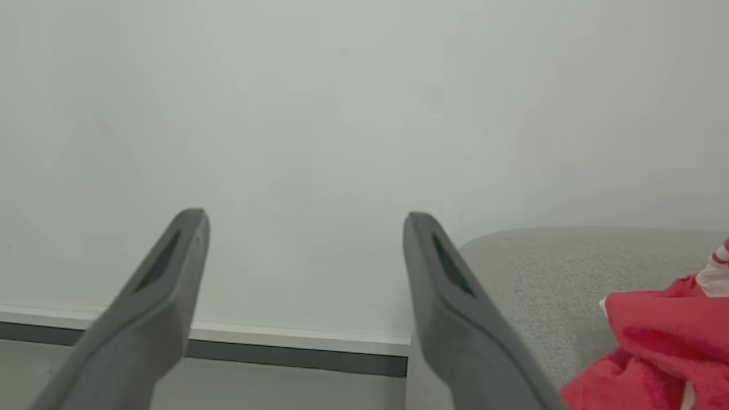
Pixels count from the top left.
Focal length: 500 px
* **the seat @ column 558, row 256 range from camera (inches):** 17.5
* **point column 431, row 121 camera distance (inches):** 23.4
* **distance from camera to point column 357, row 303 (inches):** 28.4
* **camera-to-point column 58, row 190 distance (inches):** 25.6
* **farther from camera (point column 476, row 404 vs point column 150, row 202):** point column 150, row 202
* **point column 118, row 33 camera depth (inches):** 21.5
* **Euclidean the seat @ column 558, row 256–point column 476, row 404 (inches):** 15.7
